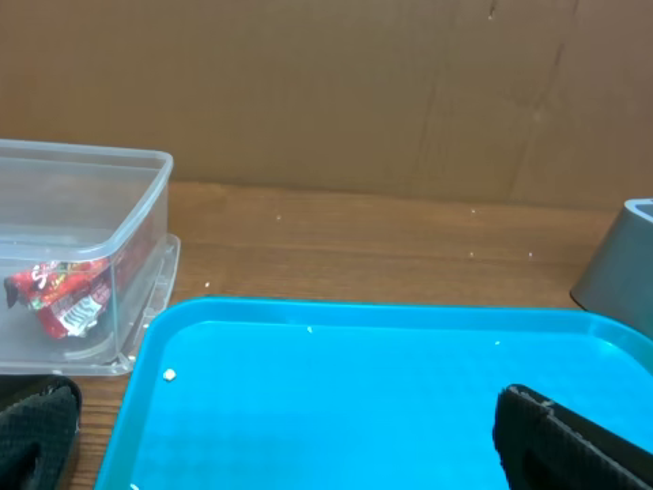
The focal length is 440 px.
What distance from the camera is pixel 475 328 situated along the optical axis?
15.40 inches

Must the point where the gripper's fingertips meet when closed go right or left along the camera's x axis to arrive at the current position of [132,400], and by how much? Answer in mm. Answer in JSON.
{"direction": "left", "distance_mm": 110}

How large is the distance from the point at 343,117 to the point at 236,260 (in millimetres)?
243

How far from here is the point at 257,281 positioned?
417 millimetres

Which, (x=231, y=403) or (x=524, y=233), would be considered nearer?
(x=231, y=403)

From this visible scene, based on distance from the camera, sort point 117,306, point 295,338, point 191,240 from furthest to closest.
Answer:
point 191,240 → point 295,338 → point 117,306

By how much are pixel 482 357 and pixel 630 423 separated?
0.334 feet

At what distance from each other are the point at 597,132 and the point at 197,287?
1.811 feet

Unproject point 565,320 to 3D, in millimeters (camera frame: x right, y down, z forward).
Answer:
(208, 66, 405)

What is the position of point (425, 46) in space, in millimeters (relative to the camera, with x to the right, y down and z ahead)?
(115, -233, 531)

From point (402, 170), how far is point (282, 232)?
203 mm

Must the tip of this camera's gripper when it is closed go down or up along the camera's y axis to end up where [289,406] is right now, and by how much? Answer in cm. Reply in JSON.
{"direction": "down", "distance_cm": 7.3}

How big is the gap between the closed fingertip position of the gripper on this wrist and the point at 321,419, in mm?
207

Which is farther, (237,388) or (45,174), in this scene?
(45,174)

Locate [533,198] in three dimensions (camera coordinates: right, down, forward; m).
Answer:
(0.292, -0.066, 0.651)

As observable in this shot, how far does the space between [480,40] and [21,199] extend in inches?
20.89

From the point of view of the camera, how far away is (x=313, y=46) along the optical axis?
0.518 meters

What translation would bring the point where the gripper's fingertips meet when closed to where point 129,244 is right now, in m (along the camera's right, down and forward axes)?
(-0.114, -0.034, 0.173)

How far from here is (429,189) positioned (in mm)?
628

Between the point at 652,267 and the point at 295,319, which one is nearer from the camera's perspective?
the point at 295,319

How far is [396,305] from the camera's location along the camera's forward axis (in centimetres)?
38.3

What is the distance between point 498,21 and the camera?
0.526 m

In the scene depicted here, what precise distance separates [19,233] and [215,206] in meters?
0.212

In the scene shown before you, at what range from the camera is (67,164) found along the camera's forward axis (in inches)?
14.99

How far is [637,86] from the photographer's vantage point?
1.916 ft

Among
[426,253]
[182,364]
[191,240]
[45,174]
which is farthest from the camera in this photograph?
[426,253]

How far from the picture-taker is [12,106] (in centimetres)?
51.4
